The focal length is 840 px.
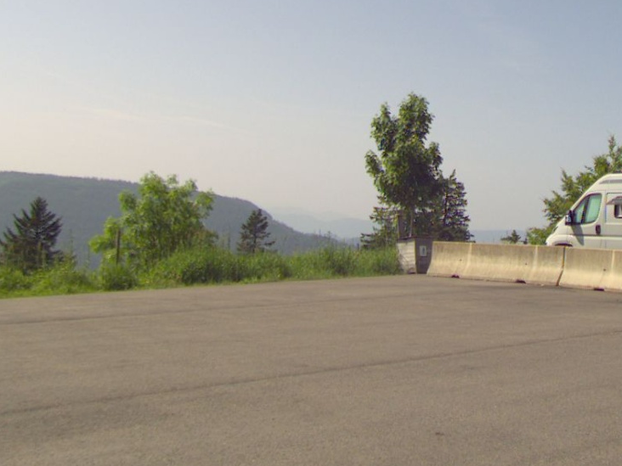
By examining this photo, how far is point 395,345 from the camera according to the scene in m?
9.40

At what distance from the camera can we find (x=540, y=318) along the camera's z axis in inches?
457

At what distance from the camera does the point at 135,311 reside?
41.2ft

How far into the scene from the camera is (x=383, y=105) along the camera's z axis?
23.4 meters

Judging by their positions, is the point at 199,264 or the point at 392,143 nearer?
the point at 199,264

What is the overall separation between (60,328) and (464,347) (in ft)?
16.2

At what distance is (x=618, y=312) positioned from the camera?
12.3 m

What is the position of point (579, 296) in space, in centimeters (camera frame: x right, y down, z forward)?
(482, 110, 1474)

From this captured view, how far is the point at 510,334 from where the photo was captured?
10.2 metres

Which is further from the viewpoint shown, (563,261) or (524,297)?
(563,261)

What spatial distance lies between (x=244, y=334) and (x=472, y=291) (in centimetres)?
637

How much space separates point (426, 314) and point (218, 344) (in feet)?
12.3

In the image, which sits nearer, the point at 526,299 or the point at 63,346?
the point at 63,346

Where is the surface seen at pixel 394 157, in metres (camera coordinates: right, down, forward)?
(2.24, -1.92, 22.15)

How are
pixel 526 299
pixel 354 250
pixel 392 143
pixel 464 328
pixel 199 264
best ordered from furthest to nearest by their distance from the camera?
pixel 392 143, pixel 354 250, pixel 199 264, pixel 526 299, pixel 464 328

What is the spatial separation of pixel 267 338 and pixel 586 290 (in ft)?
27.3

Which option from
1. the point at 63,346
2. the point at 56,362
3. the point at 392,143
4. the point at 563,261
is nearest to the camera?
the point at 56,362

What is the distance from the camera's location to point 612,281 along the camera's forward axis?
1600 centimetres

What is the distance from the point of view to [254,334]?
10.2 metres

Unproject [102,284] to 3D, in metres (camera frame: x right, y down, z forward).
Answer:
(-4.04, 0.98, 17.23)

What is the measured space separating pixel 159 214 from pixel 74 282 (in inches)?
334

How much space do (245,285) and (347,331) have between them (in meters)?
7.14

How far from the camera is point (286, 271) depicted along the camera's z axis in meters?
19.8
